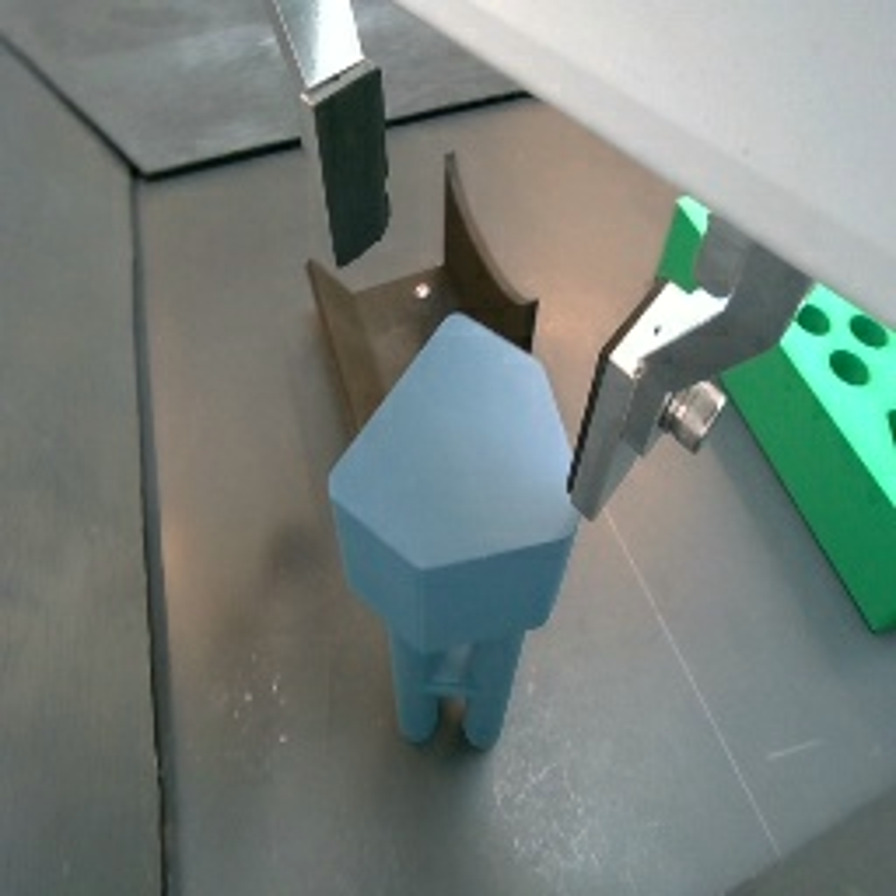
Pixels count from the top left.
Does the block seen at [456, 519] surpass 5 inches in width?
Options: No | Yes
No
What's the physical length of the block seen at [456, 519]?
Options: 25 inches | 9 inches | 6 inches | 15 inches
6 inches
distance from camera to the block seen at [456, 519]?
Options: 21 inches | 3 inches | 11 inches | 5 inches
5 inches
